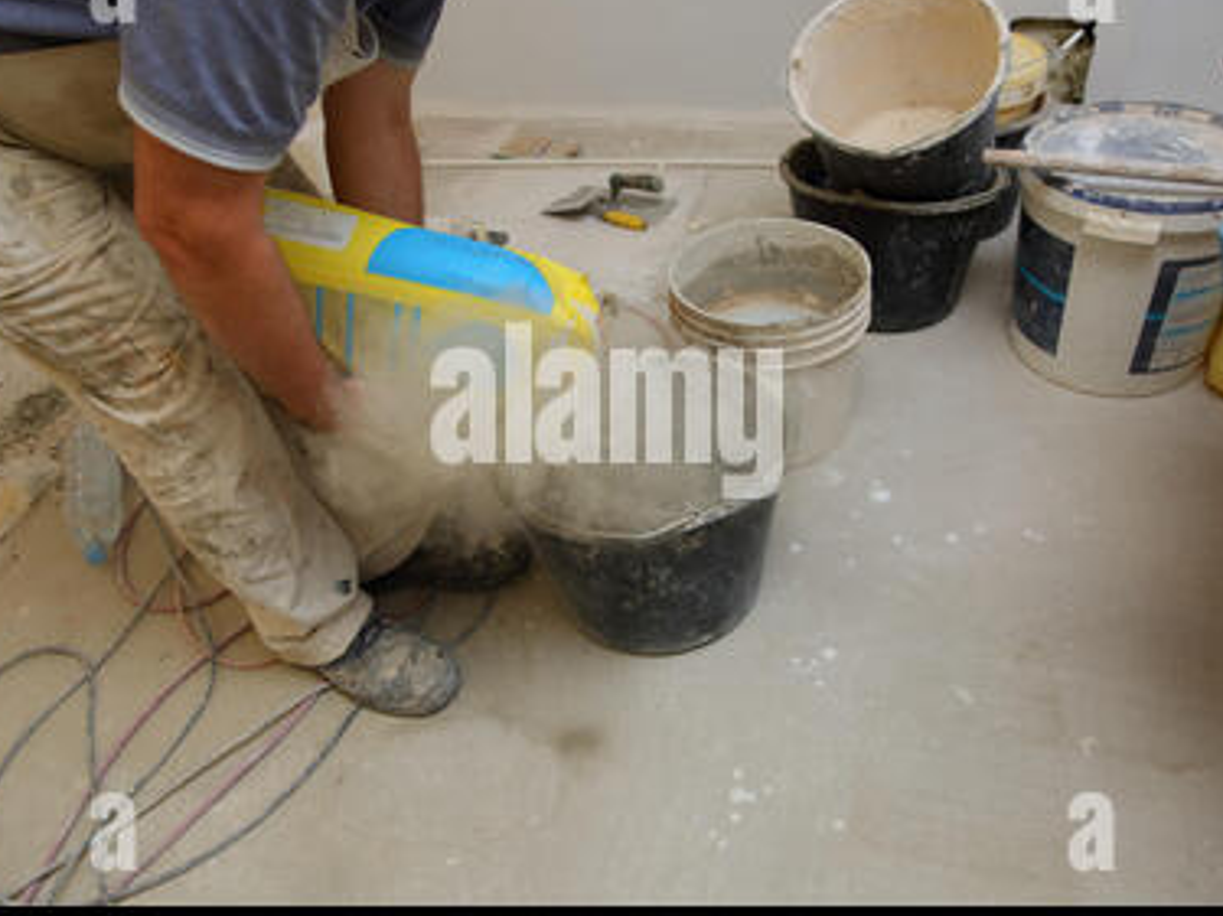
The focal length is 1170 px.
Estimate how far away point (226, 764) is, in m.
1.36
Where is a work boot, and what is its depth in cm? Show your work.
Pixel: (461, 562)
Endpoints: (370, 581), (529, 549)
Size in the image = sqrt((529 - 370)^2 + (581 - 549)^2) = 162 px
True size ≈ 20.7 cm
Depth = focal length * true size / size in the image = 1170 * 20.7 / 162 = 149.5 cm
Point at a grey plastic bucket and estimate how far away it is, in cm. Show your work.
Pixel: (781, 314)
Endpoints: (725, 226), (849, 422)
Size in the image = sqrt((849 - 725)^2 + (422 - 226)^2) = 232 px
True size ≈ 33.1 cm
Depth = focal length * true size / size in the image = 1170 * 33.1 / 232 = 166.9 cm
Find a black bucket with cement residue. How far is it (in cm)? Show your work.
Pixel: (657, 575)
Endpoints: (552, 578), (761, 572)
Size in the image = sqrt((761 - 552)^2 + (578 - 572)^2) = 209 px
True size ≈ 23.2 cm
Depth = focal length * true size / size in the image = 1170 * 23.2 / 209 = 129.9 cm
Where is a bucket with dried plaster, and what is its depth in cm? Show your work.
Pixel: (1123, 249)
Endpoints: (1087, 389), (1162, 105)
Size in the image = sqrt((1162 - 1087)^2 + (389 - 105)^2) = 294 px
True size ≈ 39.0 cm
Depth = focal length * true size / size in the image = 1170 * 39.0 / 294 = 155.2 cm
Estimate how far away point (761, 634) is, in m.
1.42
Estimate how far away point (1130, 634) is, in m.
1.36
